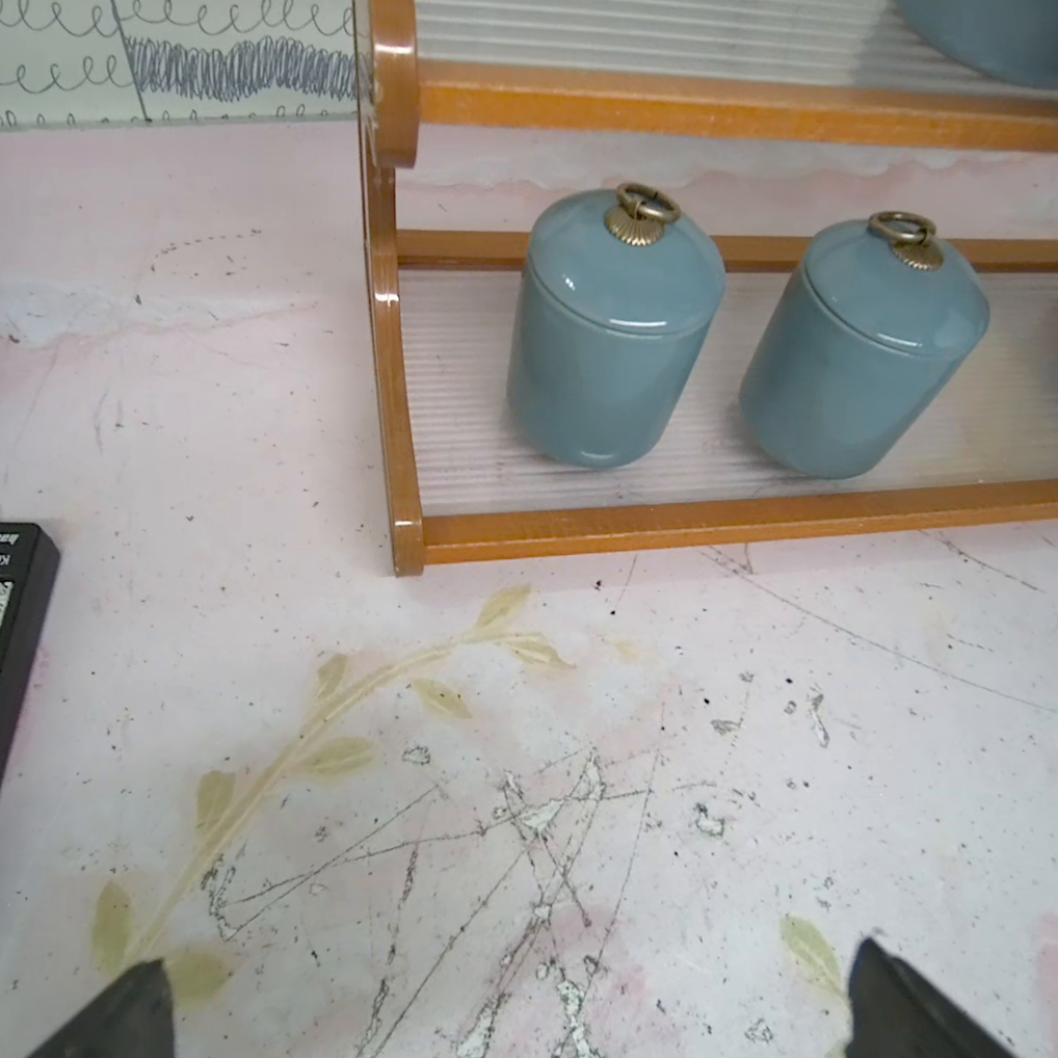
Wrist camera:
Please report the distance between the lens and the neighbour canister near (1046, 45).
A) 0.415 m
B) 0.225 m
B
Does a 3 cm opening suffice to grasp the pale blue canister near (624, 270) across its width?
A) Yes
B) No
B
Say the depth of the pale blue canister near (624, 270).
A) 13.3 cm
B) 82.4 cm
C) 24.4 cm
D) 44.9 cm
C
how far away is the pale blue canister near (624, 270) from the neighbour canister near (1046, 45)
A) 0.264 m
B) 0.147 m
B
